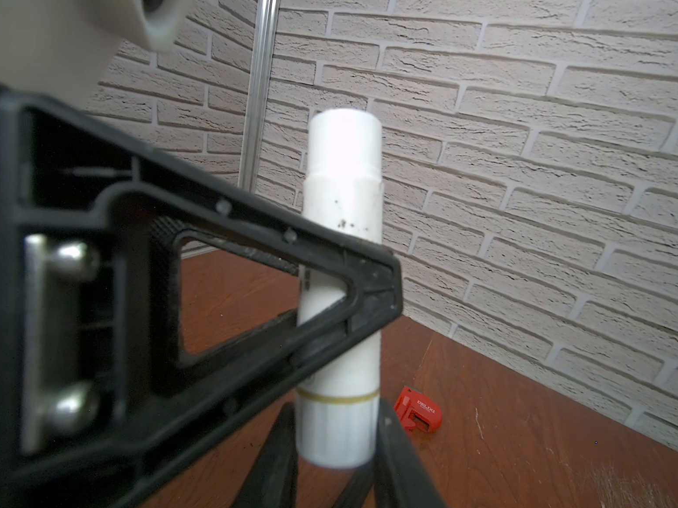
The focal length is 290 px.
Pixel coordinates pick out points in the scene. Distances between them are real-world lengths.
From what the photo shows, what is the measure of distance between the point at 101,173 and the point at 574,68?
2.120ft

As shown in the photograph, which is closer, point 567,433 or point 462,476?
point 462,476

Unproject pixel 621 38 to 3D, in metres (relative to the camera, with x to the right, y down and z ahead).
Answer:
(0.418, -0.299, 0.438)

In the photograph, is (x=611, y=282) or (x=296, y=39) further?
(x=296, y=39)

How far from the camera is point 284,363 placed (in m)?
0.07

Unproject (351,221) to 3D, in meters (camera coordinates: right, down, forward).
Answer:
(0.003, -0.008, 0.080)

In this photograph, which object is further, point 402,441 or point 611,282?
point 611,282

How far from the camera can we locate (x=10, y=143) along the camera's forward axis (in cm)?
4.1

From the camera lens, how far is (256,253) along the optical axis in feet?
0.31

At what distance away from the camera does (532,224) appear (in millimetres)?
541

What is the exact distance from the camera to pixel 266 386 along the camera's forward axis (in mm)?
63

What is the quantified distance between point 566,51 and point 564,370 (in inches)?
20.33

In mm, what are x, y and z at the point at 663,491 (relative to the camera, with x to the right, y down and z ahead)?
(428, 293, 402)

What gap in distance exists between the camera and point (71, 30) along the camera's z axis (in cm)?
7.3

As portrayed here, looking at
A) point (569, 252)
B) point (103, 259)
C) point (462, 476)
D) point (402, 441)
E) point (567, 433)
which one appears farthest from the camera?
point (569, 252)

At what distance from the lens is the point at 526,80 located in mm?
500

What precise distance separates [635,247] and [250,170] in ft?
2.67

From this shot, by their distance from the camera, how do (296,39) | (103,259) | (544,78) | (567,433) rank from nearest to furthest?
(103,259) < (567,433) < (544,78) < (296,39)

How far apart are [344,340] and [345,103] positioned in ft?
2.22

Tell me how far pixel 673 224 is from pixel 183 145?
881 mm

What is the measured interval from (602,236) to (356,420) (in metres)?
0.61

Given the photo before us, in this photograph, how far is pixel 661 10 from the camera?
1.361ft

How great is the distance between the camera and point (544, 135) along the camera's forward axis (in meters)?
0.51
